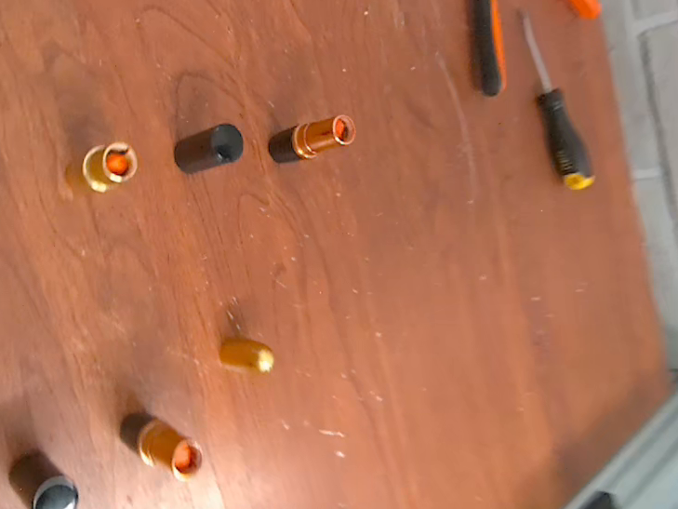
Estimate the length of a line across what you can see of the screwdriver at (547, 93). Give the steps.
Physical size ≈ 15.8 cm
Edges: (519, 15), (582, 189)
Size in pixels = √((582 - 519)² + (189 - 15)²) = 185 px
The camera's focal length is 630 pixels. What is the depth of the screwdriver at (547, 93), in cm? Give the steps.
Distance from the camera = focal length × physical size / size in pixels = 630 × 15.8 / 185 = 53.8 cm
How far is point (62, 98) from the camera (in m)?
0.329
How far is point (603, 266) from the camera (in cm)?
61.4
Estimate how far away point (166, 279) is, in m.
0.356
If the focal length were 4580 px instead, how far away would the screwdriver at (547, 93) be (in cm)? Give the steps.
Distance from the camera = focal length × physical size / size in pixels = 4580 × 15.8 / 185 = 391.2 cm
